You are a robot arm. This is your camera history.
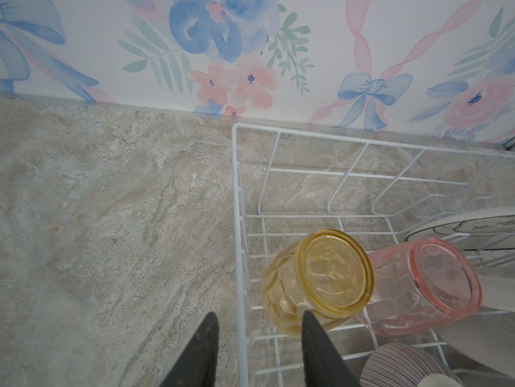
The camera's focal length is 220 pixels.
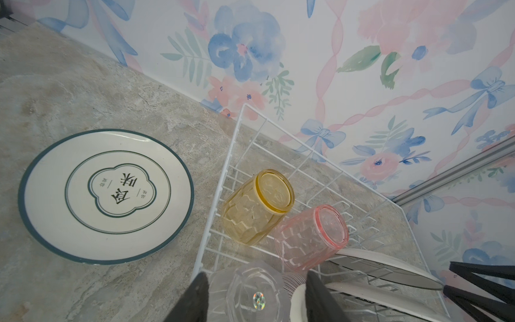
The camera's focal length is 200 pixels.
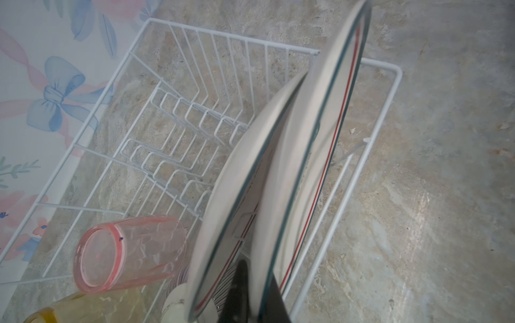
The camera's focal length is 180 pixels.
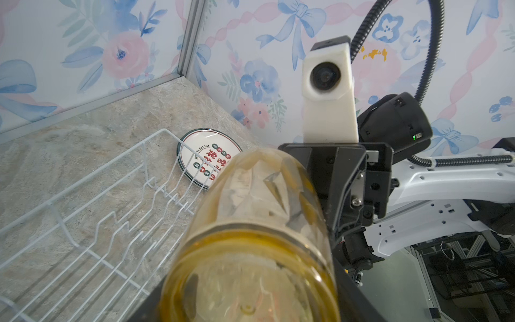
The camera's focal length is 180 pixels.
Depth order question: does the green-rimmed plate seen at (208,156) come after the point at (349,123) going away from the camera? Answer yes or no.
Yes
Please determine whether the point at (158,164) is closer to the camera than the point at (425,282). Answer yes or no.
Yes
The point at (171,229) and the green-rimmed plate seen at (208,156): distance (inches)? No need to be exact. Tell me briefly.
Best guess: 8 in.
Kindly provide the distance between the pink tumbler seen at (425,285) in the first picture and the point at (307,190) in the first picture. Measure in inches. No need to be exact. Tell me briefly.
I'd say 8 in.
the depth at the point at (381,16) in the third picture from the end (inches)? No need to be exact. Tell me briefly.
Roughly 15 in.
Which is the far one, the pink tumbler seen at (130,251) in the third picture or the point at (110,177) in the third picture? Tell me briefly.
The point at (110,177) in the third picture is deeper.
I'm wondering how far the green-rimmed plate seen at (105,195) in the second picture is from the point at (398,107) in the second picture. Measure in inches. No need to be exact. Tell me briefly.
Roughly 26 in in a straight line.
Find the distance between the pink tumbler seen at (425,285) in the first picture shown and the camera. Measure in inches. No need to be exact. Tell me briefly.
Depth: 7 in.
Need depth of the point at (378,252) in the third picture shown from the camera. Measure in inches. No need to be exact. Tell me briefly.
Approximately 8 in.
